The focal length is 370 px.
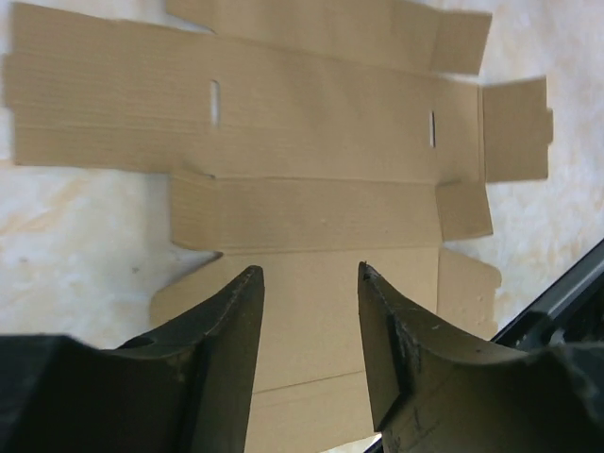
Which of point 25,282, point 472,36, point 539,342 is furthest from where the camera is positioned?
point 539,342

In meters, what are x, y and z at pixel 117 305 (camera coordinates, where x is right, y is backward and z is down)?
(-0.108, -0.208, 0.044)

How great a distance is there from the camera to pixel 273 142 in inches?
9.71

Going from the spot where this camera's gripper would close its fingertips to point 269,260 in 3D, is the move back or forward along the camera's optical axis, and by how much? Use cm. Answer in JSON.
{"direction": "forward", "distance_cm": 9.5}

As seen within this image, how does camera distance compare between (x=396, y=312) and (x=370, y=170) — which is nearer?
(x=396, y=312)

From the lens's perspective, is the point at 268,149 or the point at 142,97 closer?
the point at 142,97

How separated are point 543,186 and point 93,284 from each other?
0.388 meters

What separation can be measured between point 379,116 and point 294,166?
0.083 m

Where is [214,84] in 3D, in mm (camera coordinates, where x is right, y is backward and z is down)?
(-58, -232, -90)

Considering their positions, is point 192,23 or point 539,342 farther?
point 539,342

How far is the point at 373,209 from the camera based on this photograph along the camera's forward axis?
27.7 centimetres

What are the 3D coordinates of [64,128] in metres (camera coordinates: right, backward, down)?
(-0.132, -0.199, -0.054)

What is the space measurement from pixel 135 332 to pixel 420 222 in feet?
0.713

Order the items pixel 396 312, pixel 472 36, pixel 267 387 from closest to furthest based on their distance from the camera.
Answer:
pixel 396 312, pixel 267 387, pixel 472 36

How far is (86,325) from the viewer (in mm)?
202

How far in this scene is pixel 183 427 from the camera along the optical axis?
0.066 metres

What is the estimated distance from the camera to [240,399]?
106 millimetres

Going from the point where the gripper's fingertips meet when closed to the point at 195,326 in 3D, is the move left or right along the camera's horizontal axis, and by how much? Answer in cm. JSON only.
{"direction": "left", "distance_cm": 2.7}

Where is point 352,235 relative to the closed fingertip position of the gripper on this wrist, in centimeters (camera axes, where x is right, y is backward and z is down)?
(3.2, -12.0, -1.3)

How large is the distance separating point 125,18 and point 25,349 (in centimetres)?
23.6

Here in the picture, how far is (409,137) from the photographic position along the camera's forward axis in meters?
0.292

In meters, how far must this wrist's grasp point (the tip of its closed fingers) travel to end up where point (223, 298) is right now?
0.049

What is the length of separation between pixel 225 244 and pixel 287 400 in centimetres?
11.3

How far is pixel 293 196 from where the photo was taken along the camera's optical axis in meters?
0.251

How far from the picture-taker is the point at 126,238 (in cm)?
21.0

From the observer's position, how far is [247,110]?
0.240m

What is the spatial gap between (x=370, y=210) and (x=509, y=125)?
152mm
